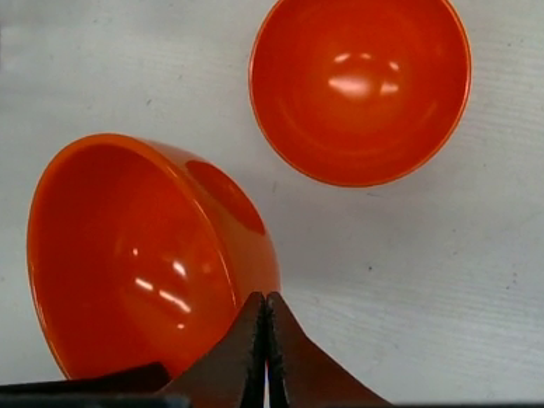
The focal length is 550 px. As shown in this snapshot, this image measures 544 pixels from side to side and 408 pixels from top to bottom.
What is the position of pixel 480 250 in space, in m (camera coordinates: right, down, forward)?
(0.126, 0.028, 0.331)

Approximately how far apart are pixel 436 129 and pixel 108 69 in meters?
0.22

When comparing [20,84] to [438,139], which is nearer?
[438,139]

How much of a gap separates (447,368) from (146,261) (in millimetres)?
212

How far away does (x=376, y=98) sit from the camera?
313 mm

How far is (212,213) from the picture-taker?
0.17 m

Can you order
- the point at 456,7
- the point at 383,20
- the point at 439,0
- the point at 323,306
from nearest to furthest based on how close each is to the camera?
the point at 439,0 < the point at 383,20 < the point at 456,7 < the point at 323,306

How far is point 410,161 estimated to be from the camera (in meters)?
0.28

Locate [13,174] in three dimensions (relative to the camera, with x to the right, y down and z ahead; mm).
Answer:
(-185, -21, 394)

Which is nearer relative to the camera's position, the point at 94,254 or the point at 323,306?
the point at 94,254

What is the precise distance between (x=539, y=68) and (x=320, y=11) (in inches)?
5.08

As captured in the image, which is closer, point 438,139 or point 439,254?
point 438,139

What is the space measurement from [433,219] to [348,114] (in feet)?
0.28

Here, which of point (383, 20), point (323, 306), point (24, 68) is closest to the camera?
point (383, 20)

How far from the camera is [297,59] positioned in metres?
0.31

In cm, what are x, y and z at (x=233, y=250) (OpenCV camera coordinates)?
(-1.2, 1.4, 16.6)

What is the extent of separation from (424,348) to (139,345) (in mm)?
192

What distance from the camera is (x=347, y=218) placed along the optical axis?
0.35 m

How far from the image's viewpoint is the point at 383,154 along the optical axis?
30.0 centimetres

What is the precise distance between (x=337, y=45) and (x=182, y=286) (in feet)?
0.53

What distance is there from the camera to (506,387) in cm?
33.7

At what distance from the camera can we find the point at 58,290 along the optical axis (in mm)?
217

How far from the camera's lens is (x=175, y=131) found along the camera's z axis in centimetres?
36.4
